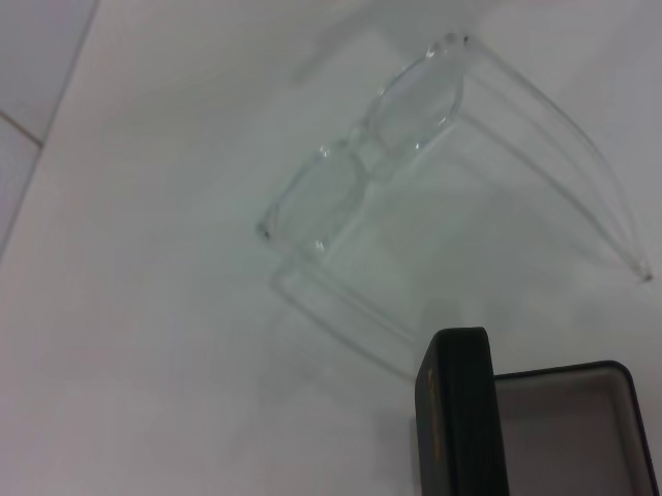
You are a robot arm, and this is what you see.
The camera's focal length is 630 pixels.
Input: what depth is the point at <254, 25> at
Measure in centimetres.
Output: 46.3
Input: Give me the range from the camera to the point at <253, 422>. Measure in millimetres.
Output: 321
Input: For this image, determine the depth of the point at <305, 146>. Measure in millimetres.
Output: 392
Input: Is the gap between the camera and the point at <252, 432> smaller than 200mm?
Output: no
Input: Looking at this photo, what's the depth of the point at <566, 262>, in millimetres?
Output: 294
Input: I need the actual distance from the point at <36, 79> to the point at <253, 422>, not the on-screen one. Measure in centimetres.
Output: 33.1
